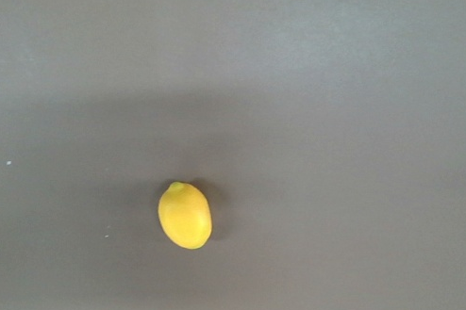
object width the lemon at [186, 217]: 2.5 inches
